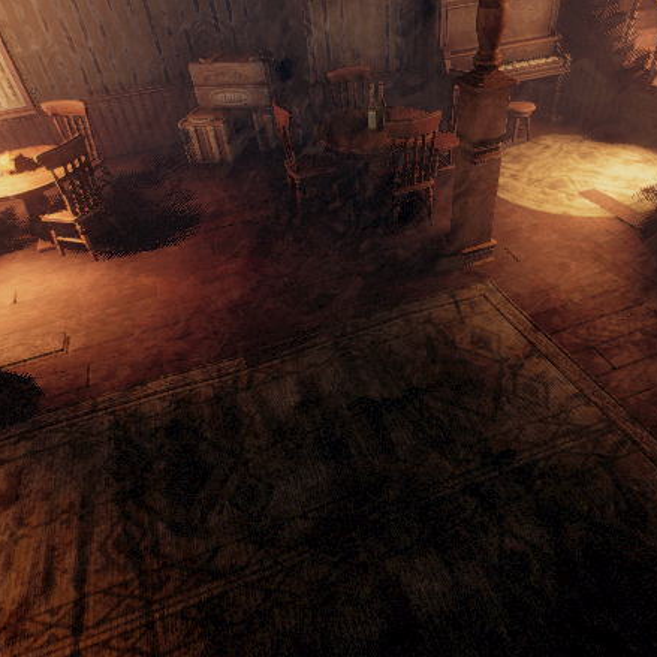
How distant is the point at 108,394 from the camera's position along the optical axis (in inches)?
149

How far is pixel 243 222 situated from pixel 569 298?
362cm

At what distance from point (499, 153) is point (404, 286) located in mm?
1402

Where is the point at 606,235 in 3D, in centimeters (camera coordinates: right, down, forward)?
(286, -95, 471)

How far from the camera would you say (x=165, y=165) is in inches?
283

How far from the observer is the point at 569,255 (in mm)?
4534

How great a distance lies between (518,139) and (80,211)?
5.74m

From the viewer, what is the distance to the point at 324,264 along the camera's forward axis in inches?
191

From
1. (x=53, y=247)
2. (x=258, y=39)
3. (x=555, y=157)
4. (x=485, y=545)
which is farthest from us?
(x=258, y=39)

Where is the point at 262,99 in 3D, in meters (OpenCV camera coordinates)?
(-0.91, -3.23, 6.67)

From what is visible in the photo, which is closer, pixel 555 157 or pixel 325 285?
pixel 325 285

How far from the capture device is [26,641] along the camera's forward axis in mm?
2563

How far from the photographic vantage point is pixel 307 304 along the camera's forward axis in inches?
173

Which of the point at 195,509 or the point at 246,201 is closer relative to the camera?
the point at 195,509

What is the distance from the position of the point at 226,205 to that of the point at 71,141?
182 cm

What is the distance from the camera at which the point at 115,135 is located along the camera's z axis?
24.6 feet

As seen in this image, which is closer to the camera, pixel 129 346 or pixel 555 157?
pixel 129 346

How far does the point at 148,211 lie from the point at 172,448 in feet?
12.4

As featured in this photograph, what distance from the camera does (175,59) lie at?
7.13 m

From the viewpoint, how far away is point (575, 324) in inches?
151

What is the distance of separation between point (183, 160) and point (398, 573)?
657 cm

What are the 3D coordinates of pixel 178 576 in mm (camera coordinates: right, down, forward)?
(-799, 1337, 2697)

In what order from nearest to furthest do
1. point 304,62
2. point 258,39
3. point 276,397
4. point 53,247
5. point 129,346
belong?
point 276,397 < point 129,346 < point 53,247 < point 304,62 < point 258,39
